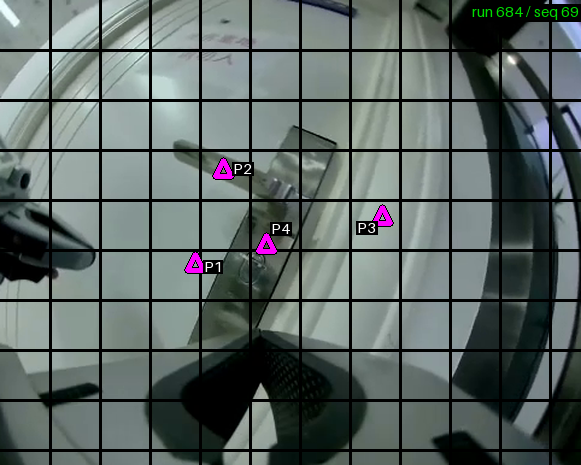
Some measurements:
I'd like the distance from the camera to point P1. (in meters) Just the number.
0.202
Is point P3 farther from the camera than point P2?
yes
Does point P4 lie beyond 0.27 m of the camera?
no
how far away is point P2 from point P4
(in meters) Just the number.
0.095
